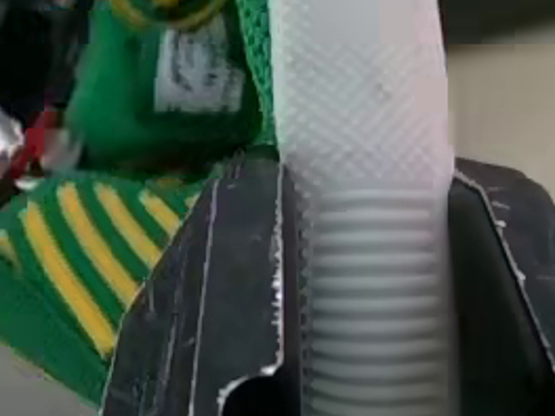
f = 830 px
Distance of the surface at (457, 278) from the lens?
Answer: 8.5 cm
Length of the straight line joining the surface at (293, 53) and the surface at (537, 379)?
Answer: 4.5 cm
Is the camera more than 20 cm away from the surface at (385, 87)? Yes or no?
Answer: no
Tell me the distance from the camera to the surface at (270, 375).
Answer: 6.2 cm
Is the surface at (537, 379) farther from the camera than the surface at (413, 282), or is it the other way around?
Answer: the surface at (413, 282)
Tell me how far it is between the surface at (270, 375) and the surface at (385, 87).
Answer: 3.9 cm
